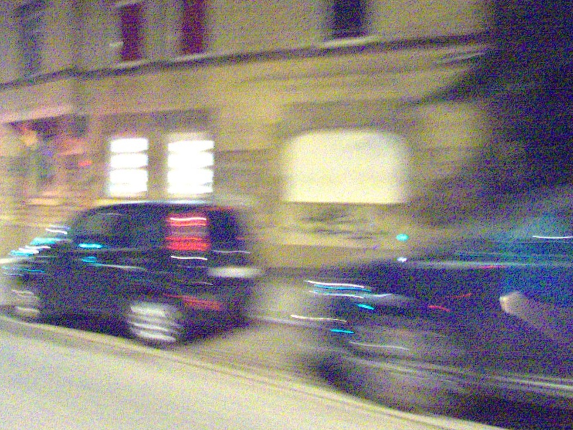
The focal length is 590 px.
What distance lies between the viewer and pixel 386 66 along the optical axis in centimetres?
1145

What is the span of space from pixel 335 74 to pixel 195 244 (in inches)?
263

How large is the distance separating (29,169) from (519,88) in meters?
12.7

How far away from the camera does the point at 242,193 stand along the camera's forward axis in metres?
12.4

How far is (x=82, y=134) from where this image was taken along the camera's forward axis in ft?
45.5

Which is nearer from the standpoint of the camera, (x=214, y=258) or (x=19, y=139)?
(x=214, y=258)

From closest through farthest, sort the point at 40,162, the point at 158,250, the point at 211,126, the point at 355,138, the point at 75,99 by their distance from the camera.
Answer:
the point at 158,250 < the point at 355,138 < the point at 211,126 < the point at 75,99 < the point at 40,162

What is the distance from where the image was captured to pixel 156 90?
13.1 m

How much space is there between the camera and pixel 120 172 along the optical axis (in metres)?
14.0

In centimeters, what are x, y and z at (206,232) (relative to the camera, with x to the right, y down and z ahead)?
(-84, 17, 605)

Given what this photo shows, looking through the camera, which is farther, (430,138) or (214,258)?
(430,138)

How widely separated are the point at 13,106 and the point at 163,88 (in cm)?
500

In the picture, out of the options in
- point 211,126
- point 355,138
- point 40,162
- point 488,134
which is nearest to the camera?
point 488,134

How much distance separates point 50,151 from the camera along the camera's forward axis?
15265mm

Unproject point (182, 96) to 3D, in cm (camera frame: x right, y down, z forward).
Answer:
(-234, -258, 1287)

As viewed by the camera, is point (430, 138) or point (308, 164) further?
point (308, 164)

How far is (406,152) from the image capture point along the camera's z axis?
37.4 ft

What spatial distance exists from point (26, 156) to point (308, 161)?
8.47m

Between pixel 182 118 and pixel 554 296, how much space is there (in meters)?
10.2

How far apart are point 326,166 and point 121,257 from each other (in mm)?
6608

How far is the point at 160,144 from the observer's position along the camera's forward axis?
1319 cm

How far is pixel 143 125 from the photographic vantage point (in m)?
13.3

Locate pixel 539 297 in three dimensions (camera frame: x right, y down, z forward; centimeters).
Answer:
(157, 50, 397)
